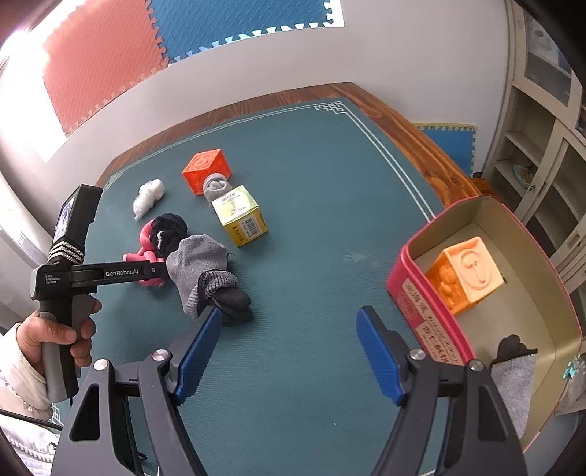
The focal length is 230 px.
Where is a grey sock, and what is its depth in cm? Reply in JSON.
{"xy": [196, 268], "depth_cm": 20.6}
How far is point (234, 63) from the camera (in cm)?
52.8
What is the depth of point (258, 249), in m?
0.269
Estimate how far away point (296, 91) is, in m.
0.596
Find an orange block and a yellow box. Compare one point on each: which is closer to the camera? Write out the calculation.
Orange block: at (206, 162), depth ≈ 31.6 cm
Yellow box: at (238, 214), depth ≈ 24.3 cm
Depths: 24.3 < 31.6
Answer: yellow box
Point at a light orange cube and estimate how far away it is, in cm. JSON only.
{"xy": [464, 273], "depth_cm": 14.6}
